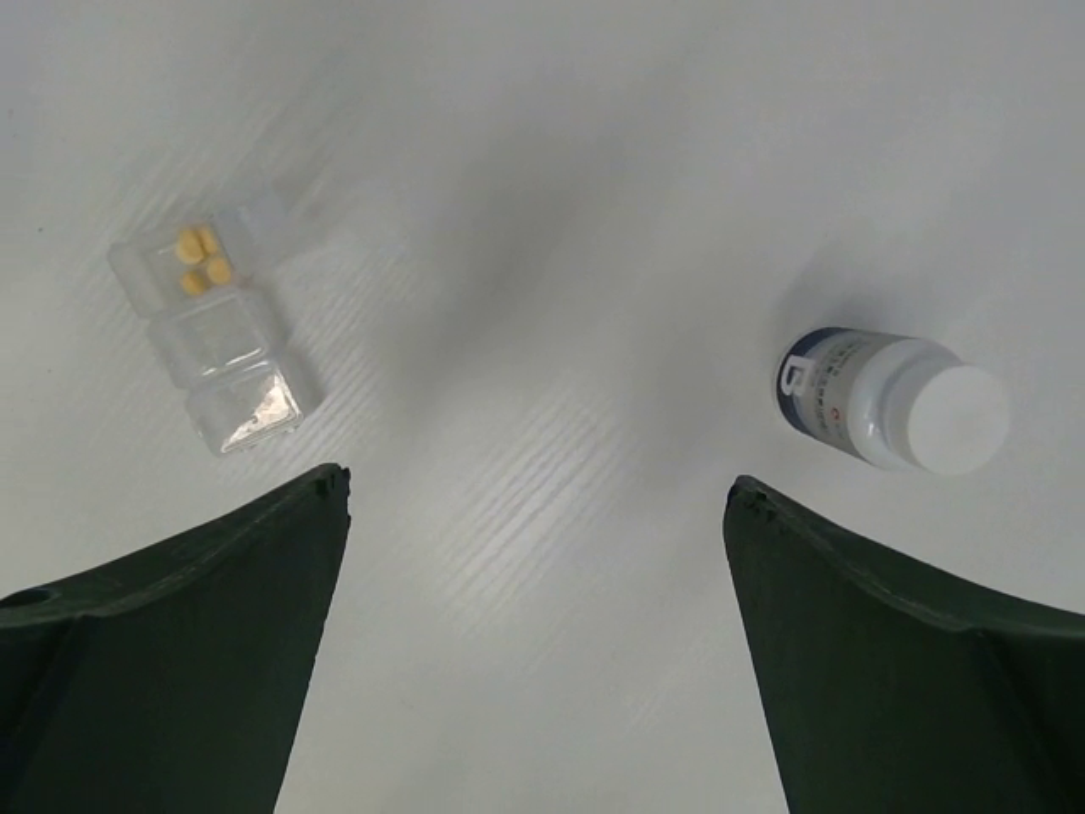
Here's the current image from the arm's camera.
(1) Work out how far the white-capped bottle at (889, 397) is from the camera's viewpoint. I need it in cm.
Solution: The depth is 22.7 centimetres.
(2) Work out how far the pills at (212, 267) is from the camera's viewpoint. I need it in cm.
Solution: The depth is 25.5 centimetres.
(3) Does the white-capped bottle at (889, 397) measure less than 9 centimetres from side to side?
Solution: yes
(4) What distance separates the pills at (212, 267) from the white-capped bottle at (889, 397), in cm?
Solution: Around 25.4 centimetres, point to point.
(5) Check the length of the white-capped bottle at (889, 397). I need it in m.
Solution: Roughly 0.091 metres.
